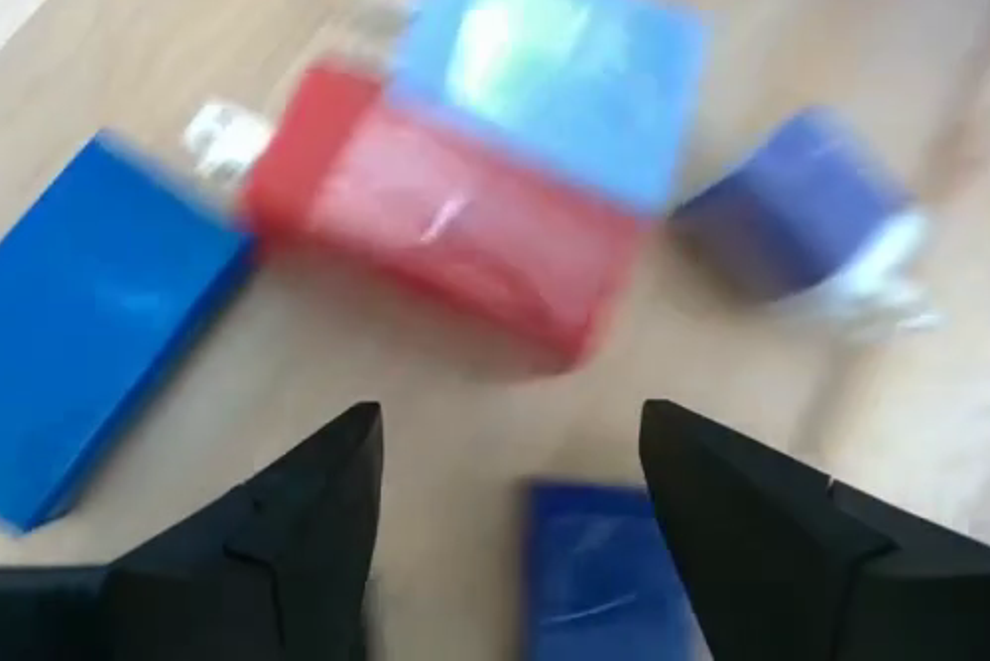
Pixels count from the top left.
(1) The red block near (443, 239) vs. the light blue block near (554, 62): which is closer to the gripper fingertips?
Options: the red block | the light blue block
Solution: the red block
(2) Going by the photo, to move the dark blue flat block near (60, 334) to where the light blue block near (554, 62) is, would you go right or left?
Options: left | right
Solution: right
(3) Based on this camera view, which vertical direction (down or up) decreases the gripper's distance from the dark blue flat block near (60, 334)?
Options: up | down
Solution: up
